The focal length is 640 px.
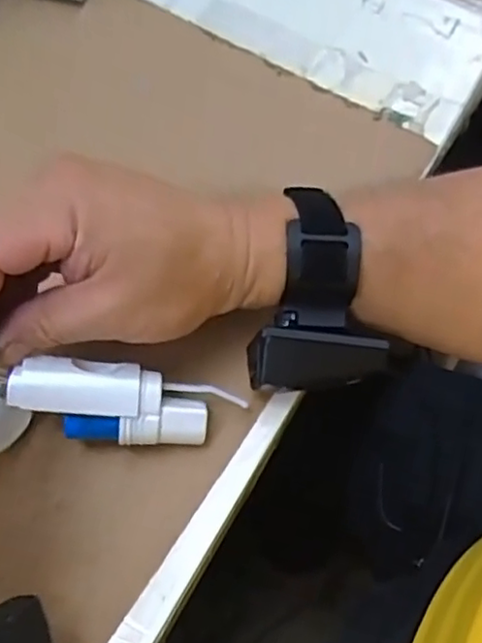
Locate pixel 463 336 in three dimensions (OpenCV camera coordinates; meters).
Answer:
(0.116, 0.010, 0.329)

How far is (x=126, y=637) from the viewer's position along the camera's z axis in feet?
0.937

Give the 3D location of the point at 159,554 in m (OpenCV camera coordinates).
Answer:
(-0.041, 0.118, 0.306)

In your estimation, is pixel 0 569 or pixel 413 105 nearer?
pixel 0 569

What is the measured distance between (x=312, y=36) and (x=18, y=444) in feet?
1.068

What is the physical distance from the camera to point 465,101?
17.18 inches

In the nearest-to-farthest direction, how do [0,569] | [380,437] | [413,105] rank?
[0,569]
[413,105]
[380,437]

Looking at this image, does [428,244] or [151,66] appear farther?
[151,66]

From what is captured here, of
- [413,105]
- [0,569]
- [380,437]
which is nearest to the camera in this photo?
[0,569]

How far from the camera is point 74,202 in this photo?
27.0cm

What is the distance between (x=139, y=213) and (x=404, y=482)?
0.320 meters

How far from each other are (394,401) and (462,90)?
21.2 cm

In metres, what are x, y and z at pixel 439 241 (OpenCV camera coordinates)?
(0.094, -0.034, 0.308)

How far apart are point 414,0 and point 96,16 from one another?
0.693 feet

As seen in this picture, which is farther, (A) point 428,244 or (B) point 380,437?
(B) point 380,437

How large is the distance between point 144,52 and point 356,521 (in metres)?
0.491

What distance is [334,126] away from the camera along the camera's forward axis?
0.442 m

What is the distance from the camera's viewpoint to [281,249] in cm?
31.0

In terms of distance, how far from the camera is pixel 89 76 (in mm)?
464

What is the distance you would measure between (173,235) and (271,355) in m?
0.074

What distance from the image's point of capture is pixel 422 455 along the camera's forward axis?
48.6 centimetres

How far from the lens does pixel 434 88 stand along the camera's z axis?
443mm

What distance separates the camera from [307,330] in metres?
0.321
